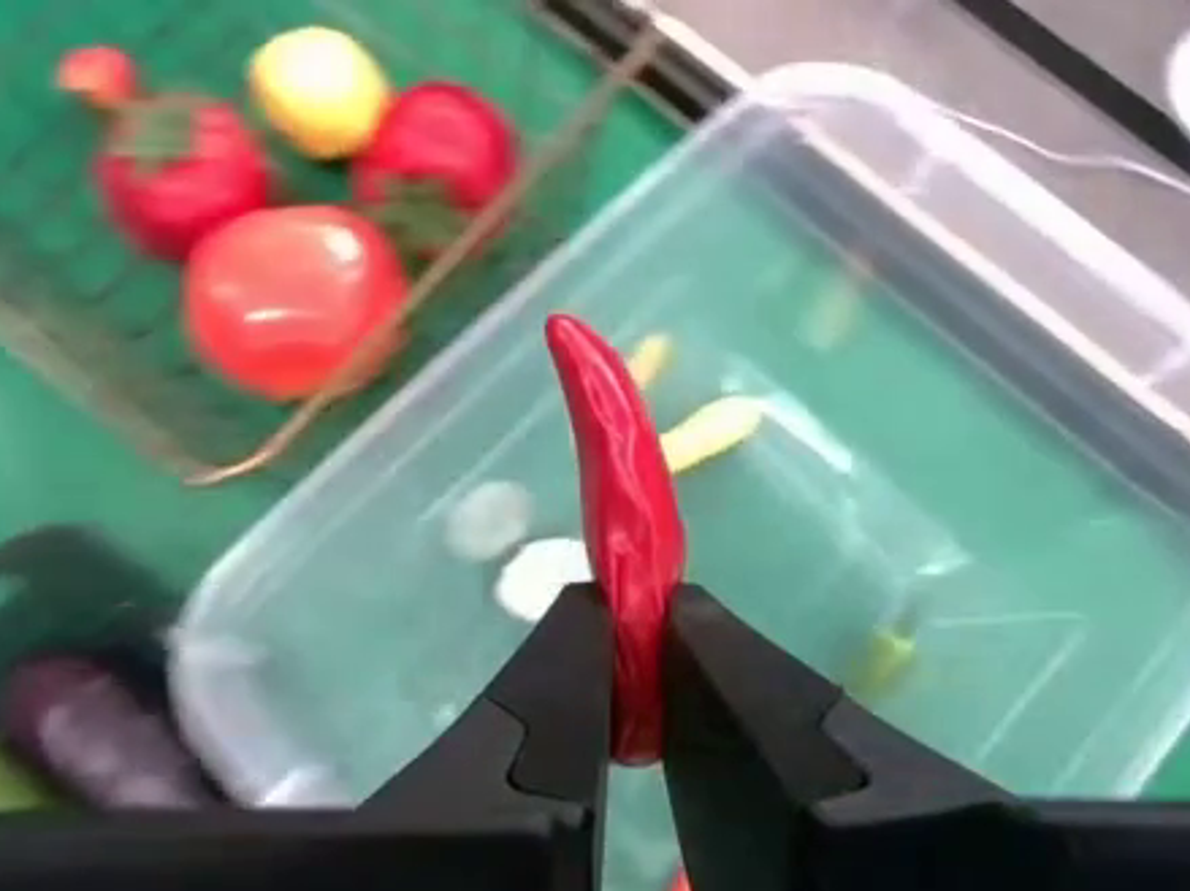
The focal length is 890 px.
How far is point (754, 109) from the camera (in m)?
0.253
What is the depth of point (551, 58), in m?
0.437
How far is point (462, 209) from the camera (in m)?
0.351
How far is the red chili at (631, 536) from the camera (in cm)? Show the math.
Physical size ≈ 4.6 cm
Endpoints: (600, 341), (662, 731)
Size in pixels = √((662 − 600)² + (731 − 341)²) = 395 px
Distance = focal length × physical size / size in pixels = 890 × 4.6 / 395 = 10.4 cm
